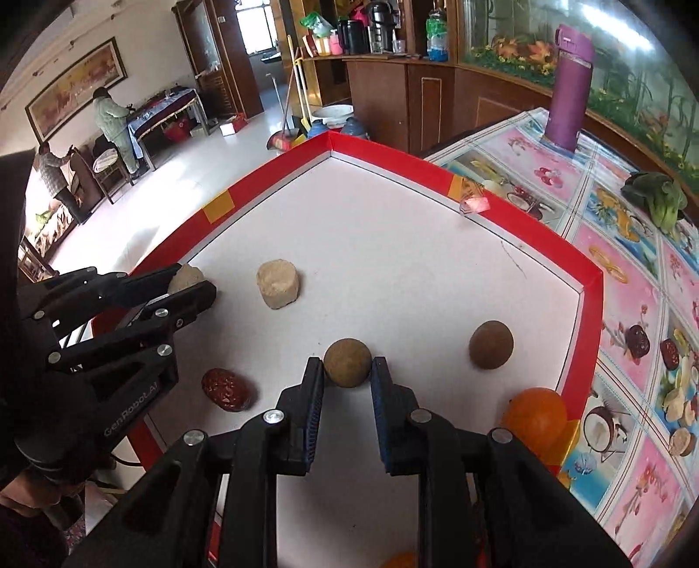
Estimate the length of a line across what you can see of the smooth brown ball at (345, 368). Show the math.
Physical size ≈ 2.2 cm
Endpoints: (342, 387), (352, 338)
Apparent size = sqrt((352 - 342)^2 + (387 - 338)^2) = 50 px
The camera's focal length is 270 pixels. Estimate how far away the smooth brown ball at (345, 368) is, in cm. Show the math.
Depth = focal length * physical size / apparent size = 270 * 2.2 / 50 = 11.9 cm
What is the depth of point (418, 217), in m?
0.187
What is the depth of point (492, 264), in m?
0.163
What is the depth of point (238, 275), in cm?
16.8
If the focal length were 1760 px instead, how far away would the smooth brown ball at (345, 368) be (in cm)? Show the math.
Depth = focal length * physical size / apparent size = 1760 * 2.2 / 50 = 77.4 cm
